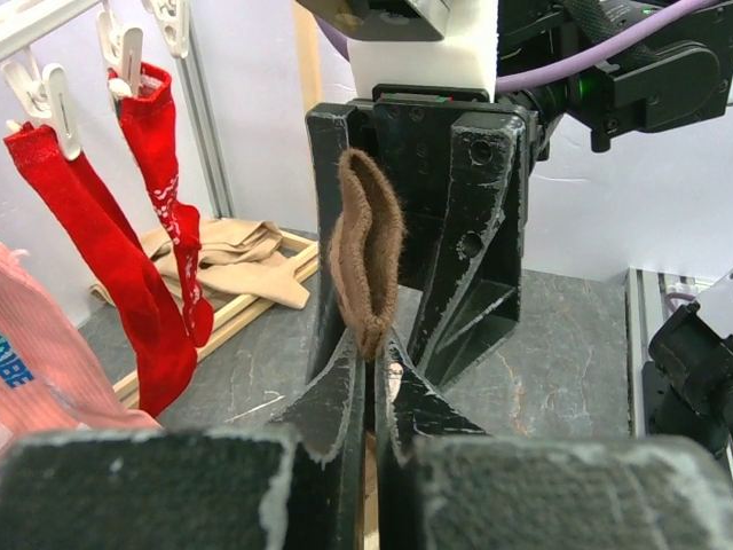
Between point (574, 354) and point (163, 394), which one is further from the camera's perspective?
point (574, 354)

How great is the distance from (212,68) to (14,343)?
0.66 m

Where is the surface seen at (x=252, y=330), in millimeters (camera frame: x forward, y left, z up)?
(671, 153, -75)

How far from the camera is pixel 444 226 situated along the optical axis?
180mm

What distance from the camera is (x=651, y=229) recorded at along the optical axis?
0.70m

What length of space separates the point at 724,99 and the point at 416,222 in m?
0.18

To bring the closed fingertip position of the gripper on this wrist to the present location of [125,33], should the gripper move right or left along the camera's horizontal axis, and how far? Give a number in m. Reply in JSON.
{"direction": "left", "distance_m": 0.150}

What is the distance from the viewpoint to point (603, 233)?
0.73 meters

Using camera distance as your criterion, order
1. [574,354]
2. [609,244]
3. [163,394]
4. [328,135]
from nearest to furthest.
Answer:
[328,135]
[163,394]
[574,354]
[609,244]

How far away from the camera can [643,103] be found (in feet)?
0.77

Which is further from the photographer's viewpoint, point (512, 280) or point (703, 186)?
point (703, 186)

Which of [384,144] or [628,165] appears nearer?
[384,144]

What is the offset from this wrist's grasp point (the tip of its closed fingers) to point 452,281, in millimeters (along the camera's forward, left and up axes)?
(31, -30, 17)

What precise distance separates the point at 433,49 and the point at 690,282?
70.1 centimetres

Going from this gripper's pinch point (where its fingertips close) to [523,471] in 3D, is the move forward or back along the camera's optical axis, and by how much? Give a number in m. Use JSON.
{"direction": "back", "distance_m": 0.118}

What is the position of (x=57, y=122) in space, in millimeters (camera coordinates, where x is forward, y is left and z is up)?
(276, 171, 85)

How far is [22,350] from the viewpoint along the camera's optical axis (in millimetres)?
296

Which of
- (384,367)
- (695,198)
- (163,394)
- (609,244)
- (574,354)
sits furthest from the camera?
(609,244)

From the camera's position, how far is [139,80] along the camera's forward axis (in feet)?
1.09

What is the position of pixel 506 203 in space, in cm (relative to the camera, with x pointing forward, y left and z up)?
(18.3, -5.2, 2.7)

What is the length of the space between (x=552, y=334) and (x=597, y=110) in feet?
1.45

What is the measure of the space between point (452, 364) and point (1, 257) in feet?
0.70

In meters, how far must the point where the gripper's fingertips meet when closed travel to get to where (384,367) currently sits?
0.04

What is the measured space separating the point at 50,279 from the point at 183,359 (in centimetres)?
38.3

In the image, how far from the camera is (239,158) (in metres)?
0.91

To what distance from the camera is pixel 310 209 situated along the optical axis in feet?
2.99

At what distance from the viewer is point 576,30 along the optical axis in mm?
231
